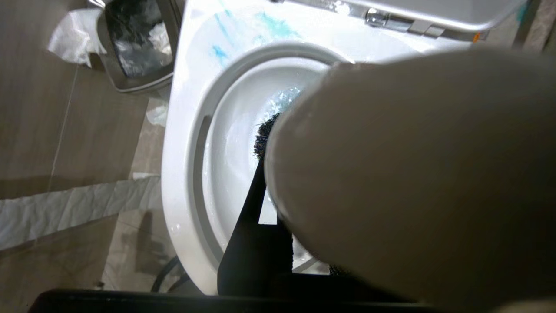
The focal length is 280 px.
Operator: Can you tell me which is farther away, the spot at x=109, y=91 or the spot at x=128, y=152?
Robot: The more distant is the spot at x=128, y=152.
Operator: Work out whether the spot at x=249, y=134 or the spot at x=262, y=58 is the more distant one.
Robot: the spot at x=249, y=134
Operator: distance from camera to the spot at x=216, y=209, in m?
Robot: Looks like 0.51 m.
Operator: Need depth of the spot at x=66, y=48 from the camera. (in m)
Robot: It's 0.56 m away.
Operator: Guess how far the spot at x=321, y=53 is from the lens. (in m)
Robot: That's 0.42 m.
